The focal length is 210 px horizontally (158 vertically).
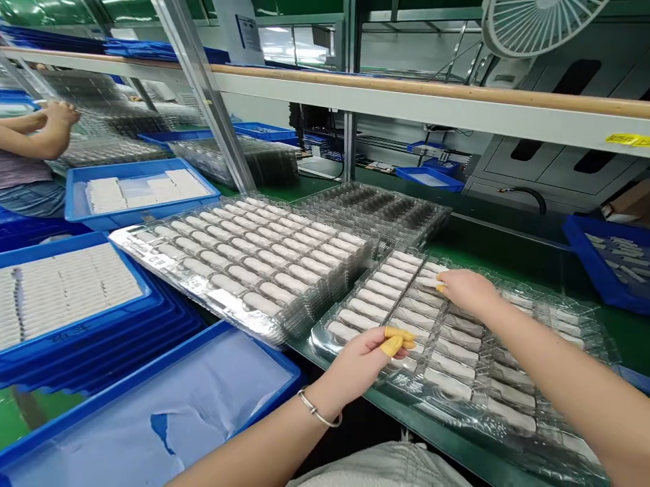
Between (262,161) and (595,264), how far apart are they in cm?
138.5

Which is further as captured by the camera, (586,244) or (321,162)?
(321,162)

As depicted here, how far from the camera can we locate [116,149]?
138.6 centimetres

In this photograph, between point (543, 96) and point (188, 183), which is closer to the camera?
point (543, 96)

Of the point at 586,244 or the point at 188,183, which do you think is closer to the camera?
the point at 586,244

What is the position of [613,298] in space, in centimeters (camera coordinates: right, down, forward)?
(78.7, 20.3, 40.2)

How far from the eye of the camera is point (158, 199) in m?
1.009

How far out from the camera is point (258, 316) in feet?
1.310

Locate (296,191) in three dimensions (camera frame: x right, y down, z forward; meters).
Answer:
(-0.119, -0.344, 1.123)

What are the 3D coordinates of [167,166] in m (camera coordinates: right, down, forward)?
(-0.730, -0.503, 1.258)

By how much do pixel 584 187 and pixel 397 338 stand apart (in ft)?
5.247

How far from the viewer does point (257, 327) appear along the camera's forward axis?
0.395m

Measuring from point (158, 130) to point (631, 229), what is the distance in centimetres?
291.5

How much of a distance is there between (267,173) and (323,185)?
267mm

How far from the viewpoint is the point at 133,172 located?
4.089ft

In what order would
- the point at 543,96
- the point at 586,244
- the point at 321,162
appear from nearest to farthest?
1. the point at 543,96
2. the point at 586,244
3. the point at 321,162

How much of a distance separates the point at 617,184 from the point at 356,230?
1.564 m

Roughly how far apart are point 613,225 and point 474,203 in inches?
26.82

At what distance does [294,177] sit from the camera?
1.130 m

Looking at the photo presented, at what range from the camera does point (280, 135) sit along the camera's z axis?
77.46 inches

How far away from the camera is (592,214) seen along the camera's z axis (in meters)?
0.920

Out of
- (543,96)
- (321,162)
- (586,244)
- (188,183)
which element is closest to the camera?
(543,96)

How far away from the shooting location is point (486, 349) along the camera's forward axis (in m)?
0.320
